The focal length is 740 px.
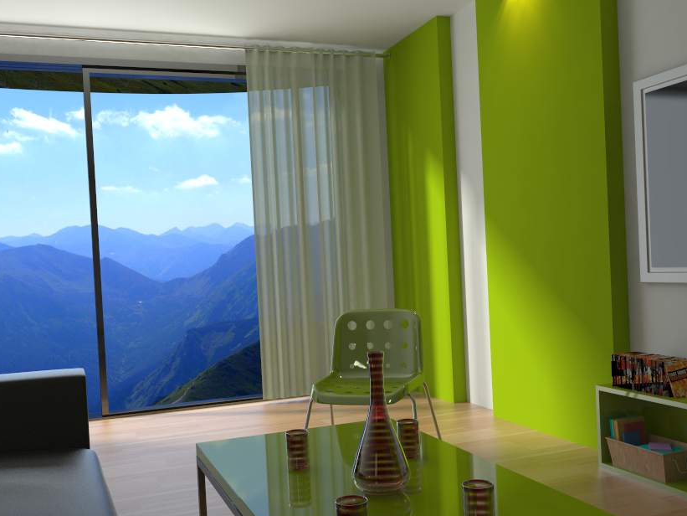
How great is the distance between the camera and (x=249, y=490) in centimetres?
217

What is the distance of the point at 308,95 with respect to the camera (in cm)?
554

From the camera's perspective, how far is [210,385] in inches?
449

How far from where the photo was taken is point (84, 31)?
504 cm

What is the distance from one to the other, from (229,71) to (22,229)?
21.1 feet

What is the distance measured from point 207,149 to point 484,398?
25.2ft

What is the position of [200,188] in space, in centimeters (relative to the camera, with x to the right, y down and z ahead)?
(-220, -107, 1142)

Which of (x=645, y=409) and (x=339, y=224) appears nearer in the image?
(x=645, y=409)

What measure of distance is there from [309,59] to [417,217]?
55.8 inches

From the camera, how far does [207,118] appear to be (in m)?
11.5

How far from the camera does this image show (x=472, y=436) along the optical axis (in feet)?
13.4

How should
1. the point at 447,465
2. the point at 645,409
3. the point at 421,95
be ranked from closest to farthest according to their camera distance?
the point at 447,465 < the point at 645,409 < the point at 421,95

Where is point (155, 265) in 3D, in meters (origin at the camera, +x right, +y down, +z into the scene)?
(-2.86, 0.11, 11.27)

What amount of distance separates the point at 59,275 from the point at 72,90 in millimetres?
2710

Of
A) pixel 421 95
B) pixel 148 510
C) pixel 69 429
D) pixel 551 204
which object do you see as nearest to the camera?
pixel 69 429

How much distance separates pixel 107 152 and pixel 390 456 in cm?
998

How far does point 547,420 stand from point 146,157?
8625 millimetres

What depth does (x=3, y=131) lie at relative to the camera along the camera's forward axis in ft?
34.5

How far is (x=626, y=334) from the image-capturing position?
142 inches

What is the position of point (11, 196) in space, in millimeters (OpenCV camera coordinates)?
(-4706, -869, 10543)

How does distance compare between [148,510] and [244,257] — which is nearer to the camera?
[148,510]

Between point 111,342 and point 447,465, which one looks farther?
point 111,342

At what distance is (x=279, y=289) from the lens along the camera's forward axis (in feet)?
17.7
